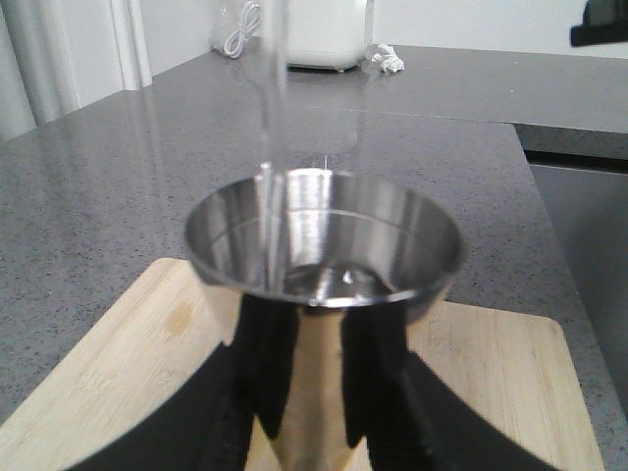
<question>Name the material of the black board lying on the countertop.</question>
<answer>The board is light tan, not black; it looks like wood.</answer>
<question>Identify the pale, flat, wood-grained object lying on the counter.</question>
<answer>A wooden board, likely a cutting board.</answer>
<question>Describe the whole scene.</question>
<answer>A shiny, round metal cup or bowl appears close to the camera, blurred and reflective, above a light wooden board. The board rests on a dark grey speckled countertop that turns a corner. In the background there is a white appliance with a coiled white cord beside it.</answer>
<question>Order the point located at (324, 245) and the spot at pixel (224, 327) by distance to the camera: which is closest?</question>
<answer>the spot at pixel (224, 327)</answer>
<question>Does the camera see the spot at pixel (47, 76) at a greater distance than the spot at pixel (471, 278)? Write 1 for yes and 0 for no.</question>
<answer>1</answer>
